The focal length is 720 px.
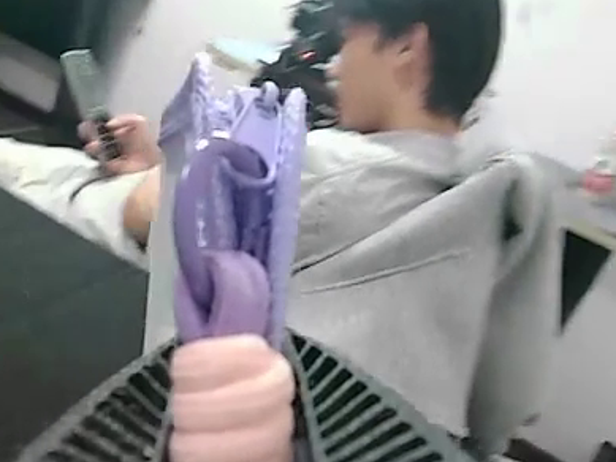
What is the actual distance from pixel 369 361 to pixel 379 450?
635 mm

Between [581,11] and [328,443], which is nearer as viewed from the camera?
[328,443]

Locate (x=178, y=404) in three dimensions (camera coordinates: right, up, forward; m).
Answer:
(-0.019, -0.026, 0.106)

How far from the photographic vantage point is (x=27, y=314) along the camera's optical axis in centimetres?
54.6

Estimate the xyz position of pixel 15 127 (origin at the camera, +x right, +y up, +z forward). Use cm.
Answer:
(-111.1, 39.4, 270.0)

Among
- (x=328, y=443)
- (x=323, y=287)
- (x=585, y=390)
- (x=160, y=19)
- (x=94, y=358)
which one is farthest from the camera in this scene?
(x=160, y=19)

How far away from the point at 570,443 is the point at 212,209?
1.875 meters

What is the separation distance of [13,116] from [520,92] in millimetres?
1910

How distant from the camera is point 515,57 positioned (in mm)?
1971

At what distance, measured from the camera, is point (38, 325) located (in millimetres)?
538

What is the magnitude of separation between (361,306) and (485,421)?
0.780ft

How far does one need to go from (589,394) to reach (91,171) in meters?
1.334

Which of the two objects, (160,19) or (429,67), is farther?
(160,19)

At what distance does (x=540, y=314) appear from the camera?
2.584 feet

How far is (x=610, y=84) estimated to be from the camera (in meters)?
1.826

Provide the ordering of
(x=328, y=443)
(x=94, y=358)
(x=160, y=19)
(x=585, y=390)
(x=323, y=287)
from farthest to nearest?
1. (x=160, y=19)
2. (x=585, y=390)
3. (x=323, y=287)
4. (x=94, y=358)
5. (x=328, y=443)

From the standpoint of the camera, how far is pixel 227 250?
117mm

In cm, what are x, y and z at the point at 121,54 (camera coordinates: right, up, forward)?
(-70.4, 66.5, 267.9)

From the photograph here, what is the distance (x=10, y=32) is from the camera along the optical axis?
2686 millimetres

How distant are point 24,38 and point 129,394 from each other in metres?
2.868

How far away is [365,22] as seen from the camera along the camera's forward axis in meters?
0.807

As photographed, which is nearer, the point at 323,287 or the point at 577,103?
the point at 323,287

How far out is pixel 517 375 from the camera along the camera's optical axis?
31.85 inches
